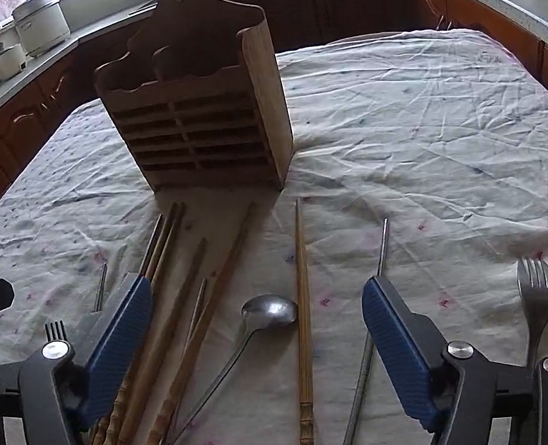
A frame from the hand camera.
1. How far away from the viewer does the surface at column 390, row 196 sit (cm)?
27.1
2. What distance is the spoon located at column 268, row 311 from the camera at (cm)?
22.1
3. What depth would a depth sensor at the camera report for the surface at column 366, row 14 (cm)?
115.5
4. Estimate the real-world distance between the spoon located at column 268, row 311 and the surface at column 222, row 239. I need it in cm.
8.4
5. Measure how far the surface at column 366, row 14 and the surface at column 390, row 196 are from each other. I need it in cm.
119.3
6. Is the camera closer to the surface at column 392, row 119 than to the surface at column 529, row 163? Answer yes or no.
no
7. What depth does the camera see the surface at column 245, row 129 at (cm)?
27.4
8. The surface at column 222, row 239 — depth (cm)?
28.3
